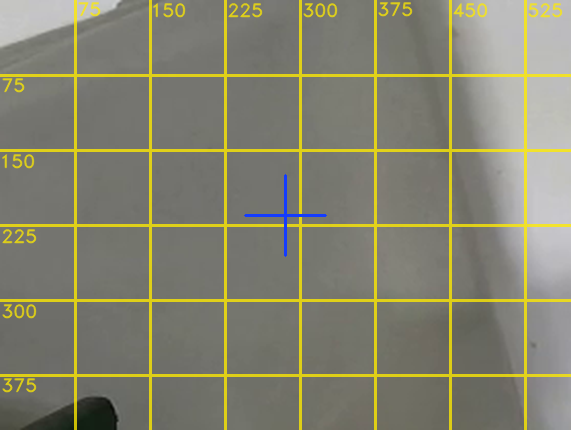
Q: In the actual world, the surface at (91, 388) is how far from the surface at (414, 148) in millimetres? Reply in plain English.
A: Roughly 151 mm in a straight line.
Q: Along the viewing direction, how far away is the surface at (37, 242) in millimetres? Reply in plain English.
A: I'd estimate 313 mm.
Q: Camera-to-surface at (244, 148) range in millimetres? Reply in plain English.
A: 284 mm from the camera.
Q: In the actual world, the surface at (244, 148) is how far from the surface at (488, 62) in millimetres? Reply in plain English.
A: Best guess: 88 mm.
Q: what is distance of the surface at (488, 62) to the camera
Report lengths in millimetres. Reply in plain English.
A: The surface at (488, 62) sits about 273 mm away.
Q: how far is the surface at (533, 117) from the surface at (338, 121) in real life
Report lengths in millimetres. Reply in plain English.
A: Roughly 65 mm in a straight line.
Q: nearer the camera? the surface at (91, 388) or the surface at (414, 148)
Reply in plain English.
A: The surface at (414, 148) is nearer.
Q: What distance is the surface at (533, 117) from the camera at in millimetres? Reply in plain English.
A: The surface at (533, 117) sits about 268 mm away.
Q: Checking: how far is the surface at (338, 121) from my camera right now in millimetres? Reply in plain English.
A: 270 mm from the camera.
